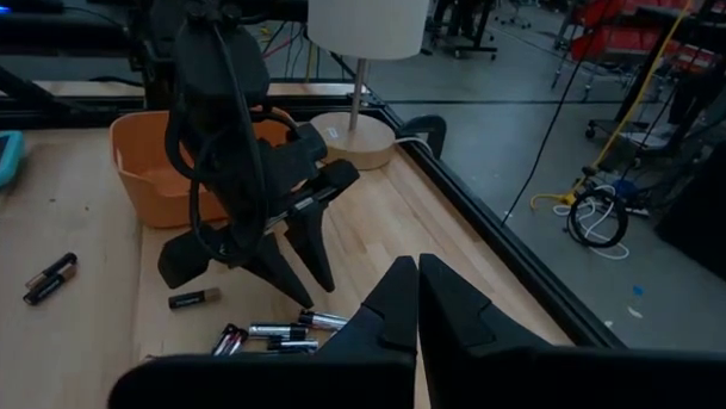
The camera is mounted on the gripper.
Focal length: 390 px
Between the spot at pixel 396,75 and the spot at pixel 99,135, which is nearer the lens? Answer in a sentence. Depth-wise, of the spot at pixel 99,135 and the spot at pixel 396,75, the nearer is the spot at pixel 99,135.
Where along the depth axis is the spot at pixel 156,206, counting from the camera, in mm? Answer in a sentence. The depth of the spot at pixel 156,206 is 395 millimetres.
camera to the spot at pixel 527,24 distance pls
Measure in mm. Answer in a sentence. The z-distance from the camera to the spot at pixel 527,24 is 5560 millimetres.
At what distance from the camera does the spot at pixel 181,90 appear, in mm? Answer in a sentence. The camera depth at the spot at pixel 181,90 is 263 millimetres.
How far away does the spot at pixel 364,339 sit from the point where this was shot, in mm? Answer in a sentence. The range from the camera to the spot at pixel 364,339 is 62 millimetres.
From this vantage point, how far off is the spot at pixel 429,112, in mm? Answer in a sentence. The spot at pixel 429,112 has a depth from the camera of 3036 millimetres.
